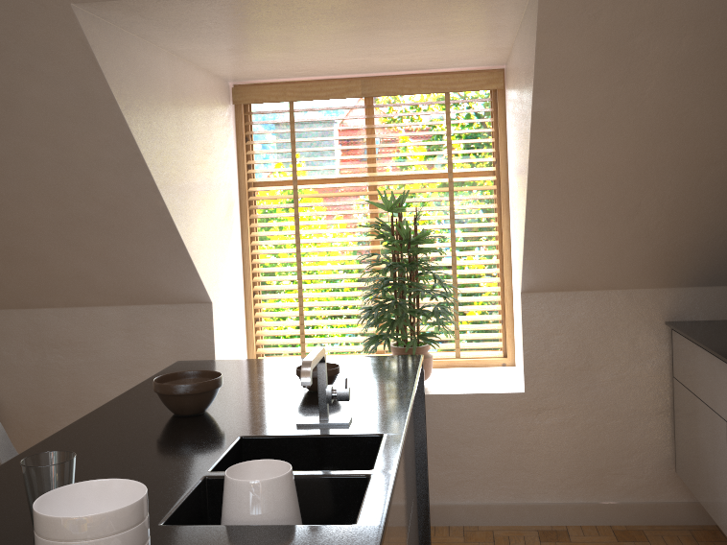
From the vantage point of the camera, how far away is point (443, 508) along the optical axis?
4016 millimetres

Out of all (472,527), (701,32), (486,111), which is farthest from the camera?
(486,111)

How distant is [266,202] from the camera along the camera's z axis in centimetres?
468

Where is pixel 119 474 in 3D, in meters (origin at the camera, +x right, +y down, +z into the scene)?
(-0.57, 0.47, 2.03)

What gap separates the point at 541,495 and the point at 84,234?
237 cm

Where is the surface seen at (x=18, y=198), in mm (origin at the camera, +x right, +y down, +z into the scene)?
(-1403, -303, 3458)

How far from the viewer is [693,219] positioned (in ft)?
11.2

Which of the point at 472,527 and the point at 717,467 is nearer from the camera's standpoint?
the point at 717,467

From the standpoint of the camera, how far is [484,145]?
14.8 ft

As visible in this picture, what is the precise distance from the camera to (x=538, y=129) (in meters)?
3.02

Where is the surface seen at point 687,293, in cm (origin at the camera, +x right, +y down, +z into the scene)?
(145, 9, 382)

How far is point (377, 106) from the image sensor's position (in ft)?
14.5

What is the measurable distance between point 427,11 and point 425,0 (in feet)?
0.59

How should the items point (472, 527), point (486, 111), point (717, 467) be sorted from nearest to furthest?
point (717, 467) → point (472, 527) → point (486, 111)

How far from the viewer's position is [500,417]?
13.0 ft

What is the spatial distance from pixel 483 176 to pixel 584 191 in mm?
1268

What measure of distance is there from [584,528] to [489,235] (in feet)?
4.89

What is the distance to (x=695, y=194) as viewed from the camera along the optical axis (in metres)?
3.28

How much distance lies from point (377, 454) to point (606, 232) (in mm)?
1821

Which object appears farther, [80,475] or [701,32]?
[701,32]

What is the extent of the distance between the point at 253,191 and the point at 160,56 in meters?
1.21

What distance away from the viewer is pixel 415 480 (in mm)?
3366
